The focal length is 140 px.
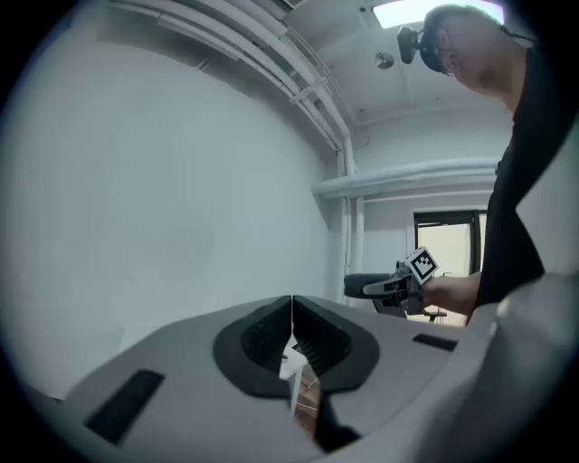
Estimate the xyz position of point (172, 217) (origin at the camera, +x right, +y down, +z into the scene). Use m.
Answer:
(-0.659, -0.070, 0.617)

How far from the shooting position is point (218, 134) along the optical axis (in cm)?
79.7

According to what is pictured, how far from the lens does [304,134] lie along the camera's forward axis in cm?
158.9

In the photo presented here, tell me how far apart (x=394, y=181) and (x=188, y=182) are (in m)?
1.705

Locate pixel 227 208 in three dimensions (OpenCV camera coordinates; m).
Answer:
(-0.430, -0.147, 0.873)

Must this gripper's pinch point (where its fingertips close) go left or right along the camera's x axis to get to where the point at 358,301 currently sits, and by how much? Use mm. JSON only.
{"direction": "right", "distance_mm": 803}

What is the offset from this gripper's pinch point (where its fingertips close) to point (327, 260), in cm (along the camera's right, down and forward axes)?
(52.5, 39.2, 177.9)

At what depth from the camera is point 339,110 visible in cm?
158.6

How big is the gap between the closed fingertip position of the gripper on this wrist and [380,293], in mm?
292

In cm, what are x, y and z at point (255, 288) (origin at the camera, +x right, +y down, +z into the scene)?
(-27.7, 46.5, 100.4)

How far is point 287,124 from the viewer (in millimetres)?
1344

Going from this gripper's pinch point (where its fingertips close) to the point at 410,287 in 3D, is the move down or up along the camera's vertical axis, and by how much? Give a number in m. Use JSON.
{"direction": "down", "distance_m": 0.084}

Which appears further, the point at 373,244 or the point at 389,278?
the point at 373,244

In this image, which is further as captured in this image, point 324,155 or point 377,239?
point 324,155

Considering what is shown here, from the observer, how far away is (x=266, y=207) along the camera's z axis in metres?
1.120

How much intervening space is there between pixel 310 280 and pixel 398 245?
1.133m

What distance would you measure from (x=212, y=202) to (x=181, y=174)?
0.252 metres

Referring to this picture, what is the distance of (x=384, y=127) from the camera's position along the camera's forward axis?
1361mm

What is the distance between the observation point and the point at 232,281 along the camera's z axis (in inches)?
34.16

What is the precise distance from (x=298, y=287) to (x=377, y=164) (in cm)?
174.4

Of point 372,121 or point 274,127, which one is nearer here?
point 274,127

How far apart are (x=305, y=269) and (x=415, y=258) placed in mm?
1291

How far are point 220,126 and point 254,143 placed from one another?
317mm

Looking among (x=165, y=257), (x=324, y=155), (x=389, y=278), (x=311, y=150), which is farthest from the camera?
(x=324, y=155)

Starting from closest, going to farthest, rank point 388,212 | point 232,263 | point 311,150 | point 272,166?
point 232,263
point 272,166
point 388,212
point 311,150

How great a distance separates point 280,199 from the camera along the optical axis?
4.082 ft

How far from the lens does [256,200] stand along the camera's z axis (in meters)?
1.049
